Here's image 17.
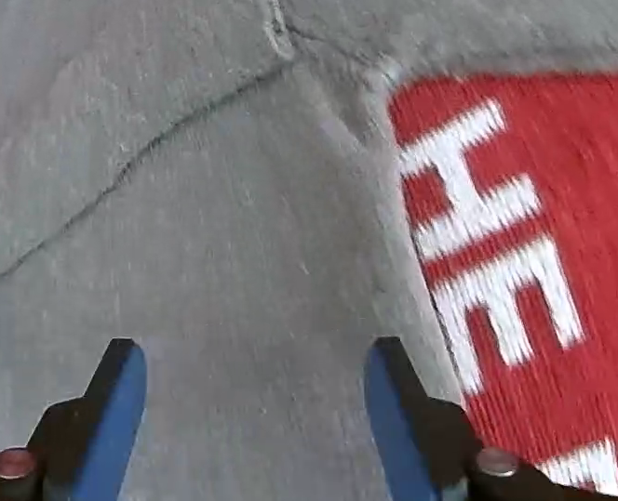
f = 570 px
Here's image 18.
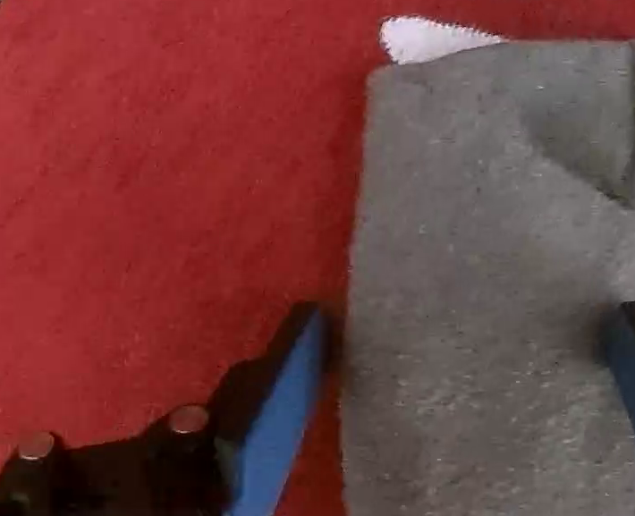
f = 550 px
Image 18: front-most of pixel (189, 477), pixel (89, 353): pixel (189, 477)
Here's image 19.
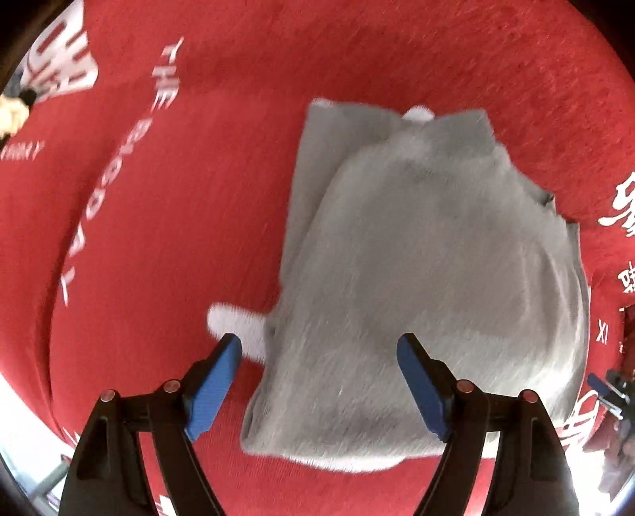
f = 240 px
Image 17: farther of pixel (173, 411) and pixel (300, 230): pixel (173, 411)
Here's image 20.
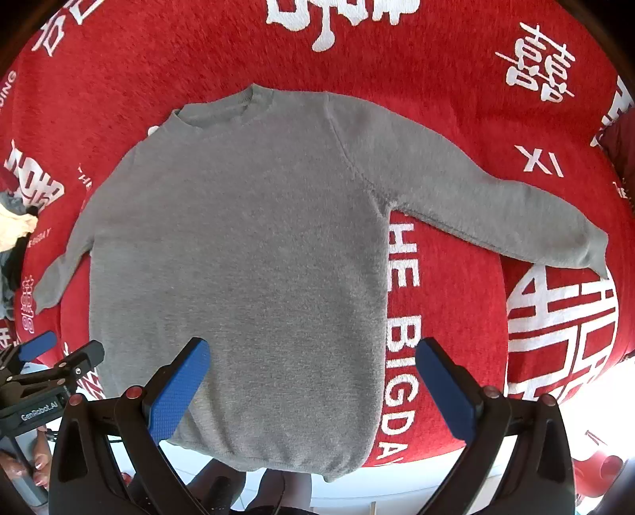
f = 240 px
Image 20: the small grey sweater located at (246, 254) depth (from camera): 232 millimeters
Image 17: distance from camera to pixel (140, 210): 188 millimeters
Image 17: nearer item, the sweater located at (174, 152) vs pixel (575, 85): pixel (575, 85)
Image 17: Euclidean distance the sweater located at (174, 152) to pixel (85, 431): 112 millimeters
